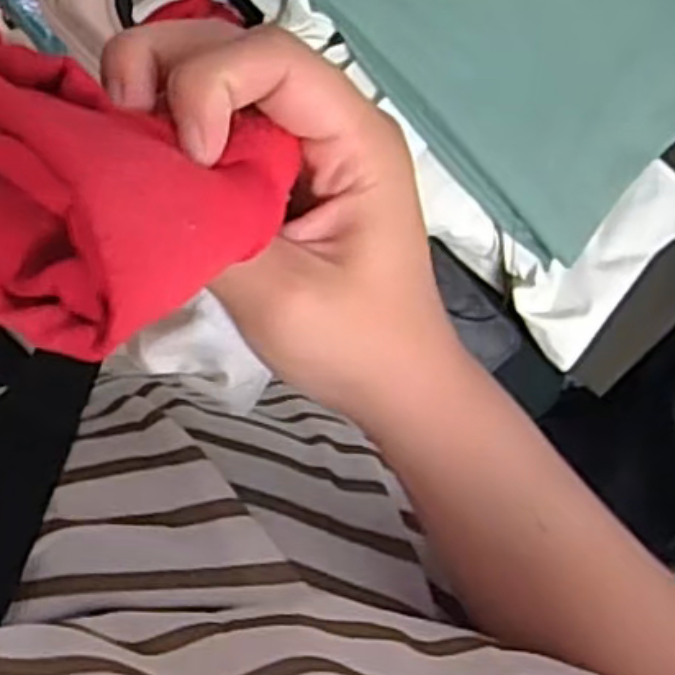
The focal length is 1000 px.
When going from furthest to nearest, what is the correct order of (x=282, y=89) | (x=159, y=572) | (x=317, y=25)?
(x=317, y=25)
(x=159, y=572)
(x=282, y=89)

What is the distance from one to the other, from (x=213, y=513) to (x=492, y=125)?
1.535ft

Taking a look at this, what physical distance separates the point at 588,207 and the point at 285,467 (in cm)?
46.3

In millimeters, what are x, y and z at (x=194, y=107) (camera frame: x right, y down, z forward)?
(-35, -56, 235)

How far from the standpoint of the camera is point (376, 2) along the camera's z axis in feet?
2.262

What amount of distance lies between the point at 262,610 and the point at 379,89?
1.598 feet

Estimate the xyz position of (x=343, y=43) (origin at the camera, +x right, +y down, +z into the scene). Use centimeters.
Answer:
(0.4, -20.9, 69.5)

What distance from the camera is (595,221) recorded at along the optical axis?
76.1 centimetres

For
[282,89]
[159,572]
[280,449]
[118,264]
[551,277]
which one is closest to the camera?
[118,264]

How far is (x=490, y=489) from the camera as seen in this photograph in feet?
0.984

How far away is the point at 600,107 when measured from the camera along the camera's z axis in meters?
0.747

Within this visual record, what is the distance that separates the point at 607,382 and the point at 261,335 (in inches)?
22.68

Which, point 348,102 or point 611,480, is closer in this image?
point 348,102

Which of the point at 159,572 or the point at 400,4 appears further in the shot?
the point at 400,4

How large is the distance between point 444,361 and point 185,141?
105 mm

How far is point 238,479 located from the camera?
0.347 metres

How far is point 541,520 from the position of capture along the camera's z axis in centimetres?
30.4

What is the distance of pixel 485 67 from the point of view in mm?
716

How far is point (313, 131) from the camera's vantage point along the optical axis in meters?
0.253

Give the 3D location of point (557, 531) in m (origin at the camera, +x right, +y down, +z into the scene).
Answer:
(0.064, 0.056, 0.305)

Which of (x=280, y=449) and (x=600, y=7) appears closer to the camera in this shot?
(x=280, y=449)

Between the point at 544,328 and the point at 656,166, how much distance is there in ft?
0.504

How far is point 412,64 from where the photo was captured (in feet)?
2.277
